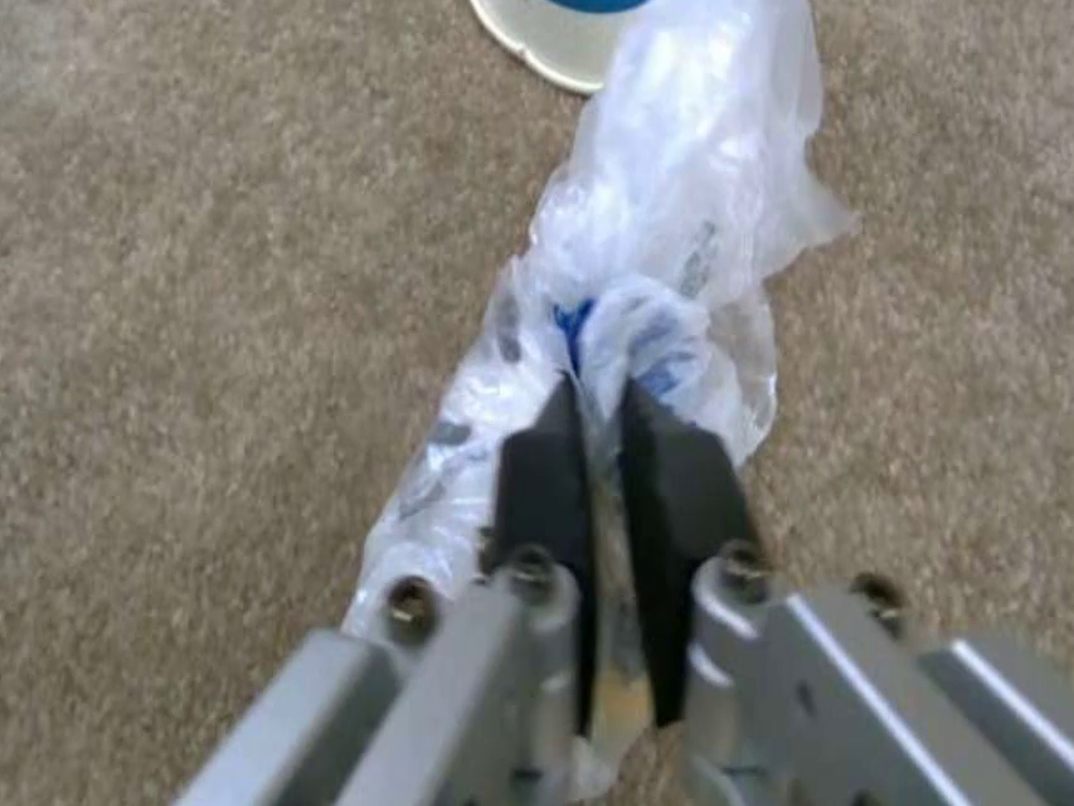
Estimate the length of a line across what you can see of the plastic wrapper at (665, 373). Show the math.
True size ≈ 7.5 cm
Endpoints: (496, 288), (769, 426)
Size in the image = √((769 - 496)² + (426 - 288)²) = 306 px
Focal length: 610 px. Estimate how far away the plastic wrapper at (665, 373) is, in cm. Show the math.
Distance from the camera = focal length × true size / size in the image = 610 × 7.5 / 306 = 15.0 cm
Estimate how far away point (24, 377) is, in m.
0.17
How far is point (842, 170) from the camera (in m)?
0.21
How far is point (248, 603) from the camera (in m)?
0.15
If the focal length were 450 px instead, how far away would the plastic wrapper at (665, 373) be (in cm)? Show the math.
Distance from the camera = focal length × true size / size in the image = 450 × 7.5 / 306 = 11.0 cm
